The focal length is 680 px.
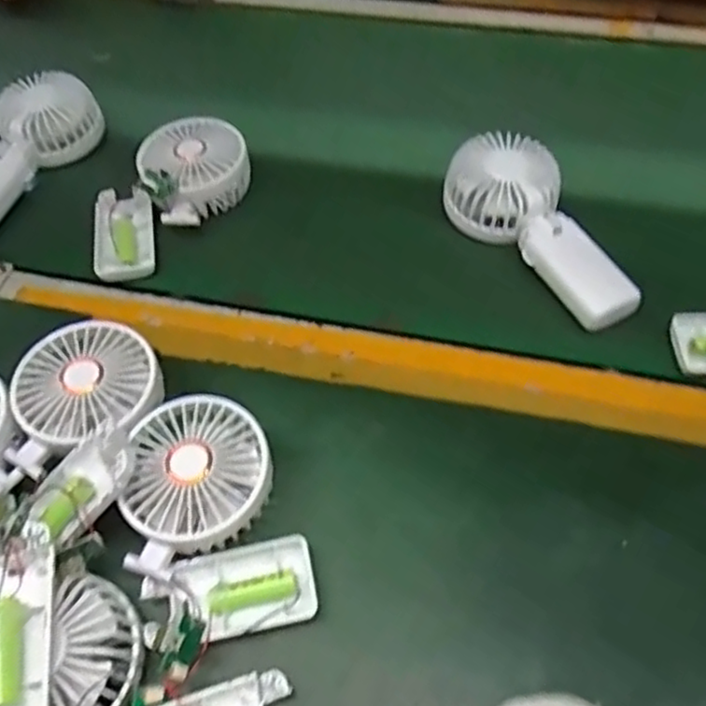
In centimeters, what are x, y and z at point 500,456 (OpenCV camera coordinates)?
(9.0, 6.3, 41.8)

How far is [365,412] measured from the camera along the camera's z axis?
17.56 inches

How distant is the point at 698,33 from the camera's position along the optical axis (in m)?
0.69

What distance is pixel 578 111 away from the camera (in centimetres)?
64.9

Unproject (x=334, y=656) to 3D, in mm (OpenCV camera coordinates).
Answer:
(-10, 166, 374)

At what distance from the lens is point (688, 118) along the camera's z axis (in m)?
0.64

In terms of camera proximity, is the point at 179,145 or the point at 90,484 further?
the point at 179,145

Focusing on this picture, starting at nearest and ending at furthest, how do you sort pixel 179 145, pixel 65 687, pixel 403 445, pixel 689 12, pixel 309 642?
pixel 65 687 → pixel 309 642 → pixel 403 445 → pixel 179 145 → pixel 689 12

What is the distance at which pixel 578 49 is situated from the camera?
645 millimetres

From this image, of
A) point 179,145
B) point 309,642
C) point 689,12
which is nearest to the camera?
point 309,642

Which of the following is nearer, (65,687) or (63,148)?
(65,687)

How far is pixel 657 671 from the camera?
1.195ft

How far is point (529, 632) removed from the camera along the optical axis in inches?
14.84

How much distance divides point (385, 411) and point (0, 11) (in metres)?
0.77

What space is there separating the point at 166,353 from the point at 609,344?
0.31 m

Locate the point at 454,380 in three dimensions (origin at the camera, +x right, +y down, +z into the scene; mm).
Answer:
(66, 18, 443)

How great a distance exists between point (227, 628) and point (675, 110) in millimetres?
594

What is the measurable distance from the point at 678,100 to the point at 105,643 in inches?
25.51

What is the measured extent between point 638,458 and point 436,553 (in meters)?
0.14

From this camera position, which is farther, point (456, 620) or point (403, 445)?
point (403, 445)

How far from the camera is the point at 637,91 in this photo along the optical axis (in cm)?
64.3

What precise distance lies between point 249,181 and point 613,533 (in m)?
0.39

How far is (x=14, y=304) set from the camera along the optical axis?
518 millimetres
